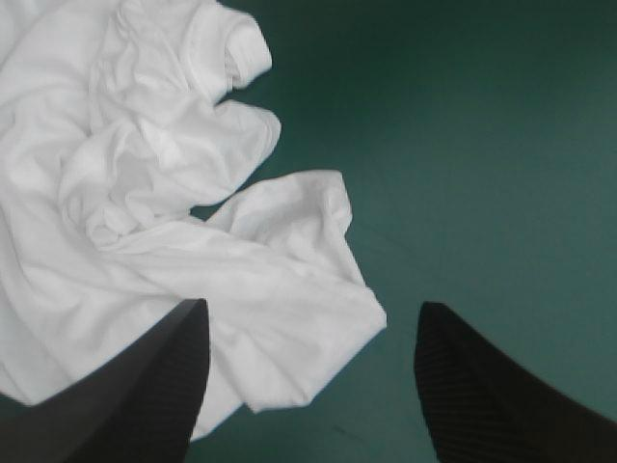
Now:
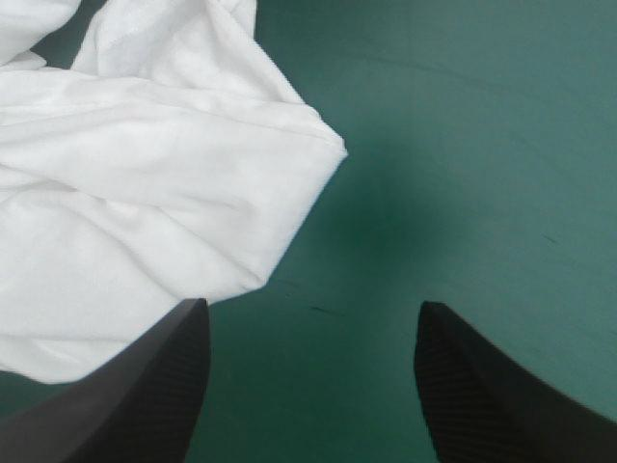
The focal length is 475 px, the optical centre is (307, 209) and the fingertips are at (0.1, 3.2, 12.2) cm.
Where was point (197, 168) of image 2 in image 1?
[286, 312]
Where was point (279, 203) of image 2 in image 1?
[337, 349]
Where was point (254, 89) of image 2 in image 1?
[336, 270]
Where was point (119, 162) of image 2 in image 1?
[232, 296]
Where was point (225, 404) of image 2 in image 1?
out of view
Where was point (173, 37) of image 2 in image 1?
[291, 223]
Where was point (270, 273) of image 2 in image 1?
[315, 395]
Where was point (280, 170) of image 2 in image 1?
[343, 327]
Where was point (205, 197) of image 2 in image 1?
[289, 334]
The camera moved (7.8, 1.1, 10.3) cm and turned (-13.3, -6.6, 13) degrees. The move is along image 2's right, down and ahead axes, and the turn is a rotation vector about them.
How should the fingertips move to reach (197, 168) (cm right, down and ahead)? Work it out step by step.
Same point in image 1: (286, 312)
Lens distortion: small
Without the rotation = (286, 312) rotated by (13.3, 6.6, -13) degrees = (351, 197)
Shift in x = 351 - 197 = 154 px
Pixels from centre = 351 - 307 = 44 px
Depth = (focal length * move right - pixels from centre * move ahead) / shift = (475 * 7.8 - 44 * 10.3) / 154 = (3705 - 453.2) / 154 = 3251.8 / 154 = 21.1 cm
Right of the camera = (x - centre x) * depth / focal length = (197 - 307) * 21.1 / 475 = -4.9 cm
Down from the camera = (y - centre y) * depth / focal length = (168 - 209) * 21.1 / 475 = -1.8 cm
Offset = (right, down, depth) - fingertips = (-4.9, -1.8, 21.1) - (0.1, 3.2, 12.2) = (-5.0, -5.0, 8.9) cm
Would the fingertips close on that exact spot? no
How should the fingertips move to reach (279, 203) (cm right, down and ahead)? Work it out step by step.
Same point in image 1: (337, 349)
Lens distortion: small
Without the rotation = (337, 349) rotated by (13.3, 6.6, -13) degrees = (408, 221)
Shift in x = 408 - 279 = 129 px
Pixels from centre = 408 - 307 = 101 px
Depth = (focal length * move right - pixels from centre * move ahead) / shift = (475 * 7.8 - 101 * 10.3) / 129 = (3705 - 1040.3) / 129 = 2664.7 / 129 = 20.7 cm
Right of the camera = (x - centre x) * depth / focal length = (279 - 307) * 20.7 / 475 = -1.2 cm
Down from the camera = (y - centre y) * depth / focal length = (203 - 209) * 20.7 / 475 = -0.3 cm
Offset = (right, down, depth) - fingertips = (-1.2, -0.3, 20.7) - (0.1, 3.2, 12.2) = (-1.3, -3.5, 8.5) cm
Would the fingertips close on that exact spot? no
